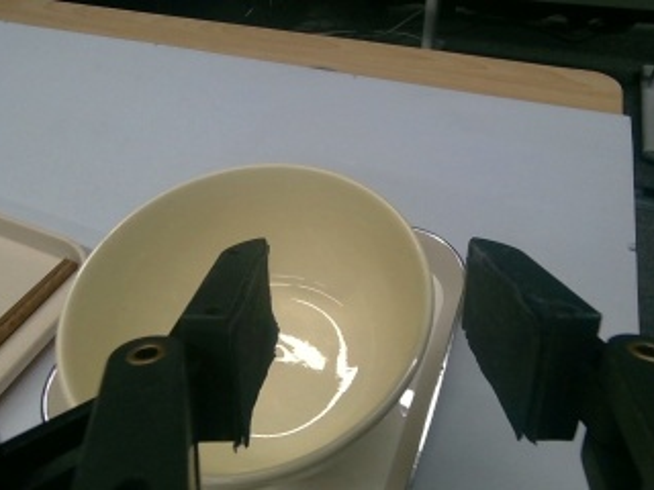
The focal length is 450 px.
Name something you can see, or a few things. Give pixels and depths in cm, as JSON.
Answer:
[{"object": "small square plate", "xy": [444, 297], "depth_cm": 21.6}, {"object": "cream bowl", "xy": [323, 307], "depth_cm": 19.9}]

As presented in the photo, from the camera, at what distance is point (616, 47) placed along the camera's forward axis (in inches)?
63.65

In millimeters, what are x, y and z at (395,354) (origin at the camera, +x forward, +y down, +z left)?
(156, 38, -24)

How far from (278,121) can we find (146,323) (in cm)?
19.6

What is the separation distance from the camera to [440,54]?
0.418 metres

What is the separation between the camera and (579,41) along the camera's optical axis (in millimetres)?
1659

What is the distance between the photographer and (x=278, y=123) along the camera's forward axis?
325 mm

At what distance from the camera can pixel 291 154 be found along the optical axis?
0.301 m

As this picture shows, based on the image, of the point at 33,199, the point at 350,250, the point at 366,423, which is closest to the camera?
the point at 366,423

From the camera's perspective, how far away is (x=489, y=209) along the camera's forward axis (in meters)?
0.258

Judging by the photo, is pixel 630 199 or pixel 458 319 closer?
pixel 458 319

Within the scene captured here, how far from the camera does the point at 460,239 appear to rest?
0.244m

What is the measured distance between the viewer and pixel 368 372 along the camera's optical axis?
178 mm

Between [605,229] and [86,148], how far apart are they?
34.0 centimetres

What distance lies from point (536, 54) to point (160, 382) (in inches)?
74.29

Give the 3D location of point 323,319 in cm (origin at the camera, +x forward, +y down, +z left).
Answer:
(19.8, 3.3, 0.1)

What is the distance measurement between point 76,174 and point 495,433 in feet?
0.964

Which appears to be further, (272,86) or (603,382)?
(272,86)
